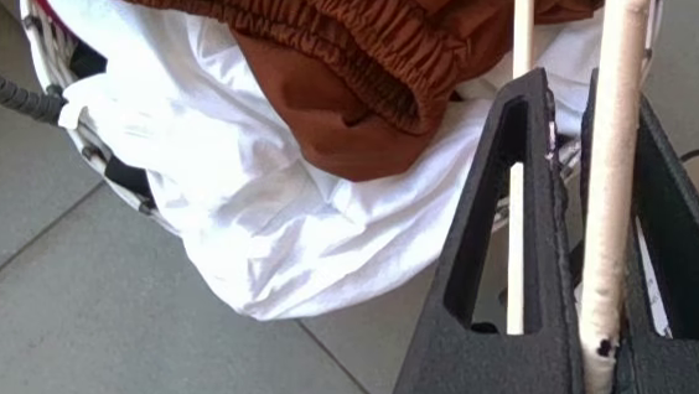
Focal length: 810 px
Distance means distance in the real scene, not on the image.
* **pixel (477, 22) distance from pixel (247, 67):** 115 mm
* **pixel (247, 67) camera distance:** 398 mm
* **pixel (198, 180) camera range:** 422 mm
* **camera depth of pixel (477, 22):** 402 mm
* **camera range to pixel (688, 139):** 811 mm
* **3D dist pixel (688, 139) to pixel (564, 84):** 426 mm
